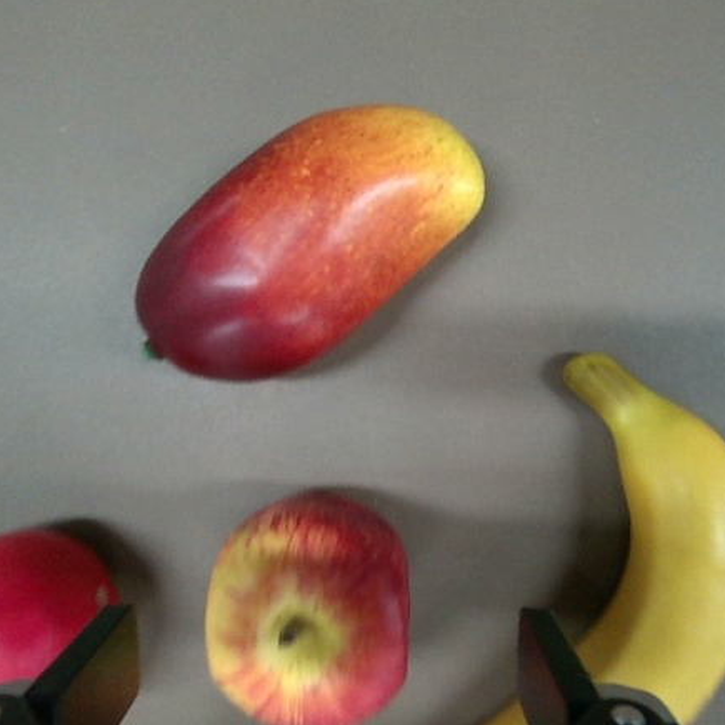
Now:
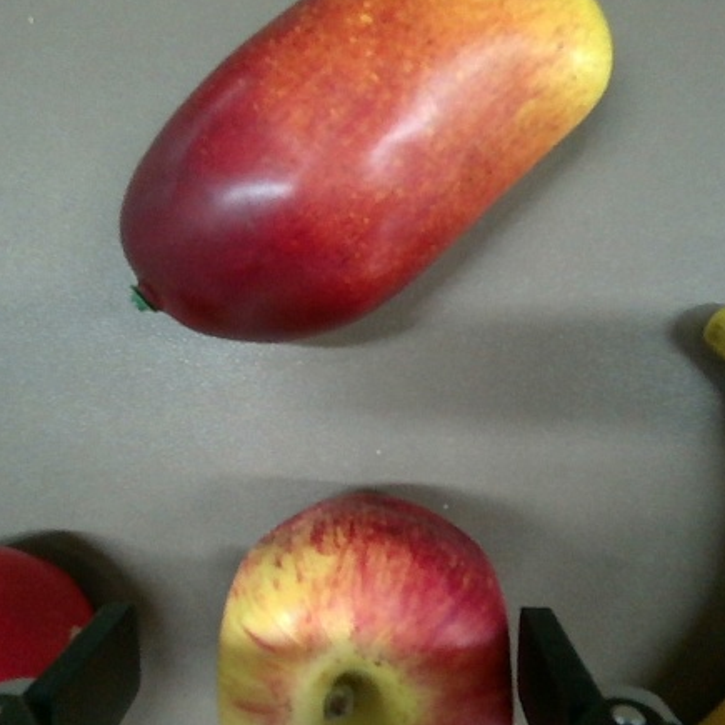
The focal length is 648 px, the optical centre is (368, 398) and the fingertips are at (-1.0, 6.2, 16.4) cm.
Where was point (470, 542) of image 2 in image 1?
[387, 528]
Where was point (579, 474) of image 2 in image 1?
[474, 477]
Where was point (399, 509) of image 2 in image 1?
[336, 505]
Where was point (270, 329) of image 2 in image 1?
[242, 374]
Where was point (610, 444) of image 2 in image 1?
[496, 454]
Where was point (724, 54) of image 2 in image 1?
[578, 170]
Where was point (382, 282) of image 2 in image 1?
[319, 345]
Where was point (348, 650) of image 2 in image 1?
[294, 601]
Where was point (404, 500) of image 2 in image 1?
[343, 498]
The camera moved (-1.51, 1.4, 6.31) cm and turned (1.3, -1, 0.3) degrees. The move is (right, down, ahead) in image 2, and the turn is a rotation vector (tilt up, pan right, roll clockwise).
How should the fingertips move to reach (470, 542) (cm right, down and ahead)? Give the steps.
In image 1: (387, 528)
Lens distortion: small
Corrected for the turn = (387, 528) rotated by (-1.3, 1, -0.3) degrees = (399, 543)
Parallax in x = 399 − 470 = -71 px
Pixels from centre = 399 − 368 = 31 px
Depth = (focal length × move right − pixels from centre × move ahead) / parallax = (648 × (-1.51) − 31 × 6.31) / (-71) = (-978.48 − 195.61) / (-71) = -1174.09 / (-71) = 16.5 cm
Right of the camera = (x − centre x) × depth / focal length = (470 − 368) × 16.5 / 648 = 2.6 cm
Down from the camera = (y − centre y) × depth / focal length = (542 − 398) × 16.5 / 648 = 3.7 cm
Offset = (right, down, depth) − fingertips = (2.6, 3.7, 16.5) − (-1.0, 6.2, 16.4) = (3.6, -2.5, 0.1) cm
Would the fingertips close on that exact spot? no
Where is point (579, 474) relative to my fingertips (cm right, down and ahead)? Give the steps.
In image 1: (474, 477)
Lens distortion: small
Corrected for the turn = (474, 477) rotated by (-1.3, 1, -0.3) degrees = (486, 492)
Parallax in x = 486 − 579 = -93 px
Pixels from centre = 486 − 368 = 118 px
Depth = (focal length × move right − pixels from centre × move ahead) / parallax = (648 × (-1.51) − 118 × 6.31) / (-93) = (-978.48 − 744.58) / (-93) = -1723.06 / (-93) = 18.5 cm
Right of the camera = (x − centre x) × depth / focal length = (579 − 368) × 18.5 / 648 = 6.0 cm
Down from the camera = (y − centre y) × depth / focal length = (474 − 398) × 18.5 / 648 = 2.2 cm
Offset = (right, down, depth) − fingertips = (6.0, 2.2, 18.5) − (-1.0, 6.2, 16.4) = (7.0, -4.0, 2.1) cm
Would the fingertips close on that exact spot? no
